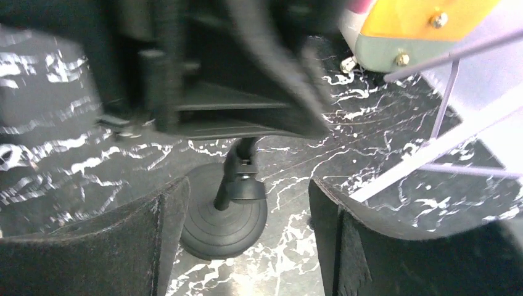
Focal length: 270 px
the lilac rack leg at (507, 105) side relative to gripper (left/right): right
end effector to the lilac rack leg at (507, 105) axial: 9 centimetres
